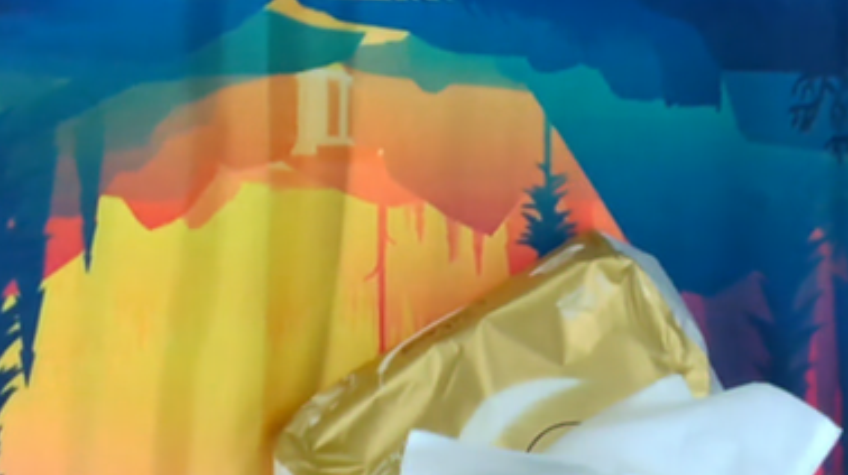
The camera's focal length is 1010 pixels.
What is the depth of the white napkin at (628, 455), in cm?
26.4
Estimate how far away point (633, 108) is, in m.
0.352
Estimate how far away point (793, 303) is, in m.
0.356
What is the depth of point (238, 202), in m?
0.344
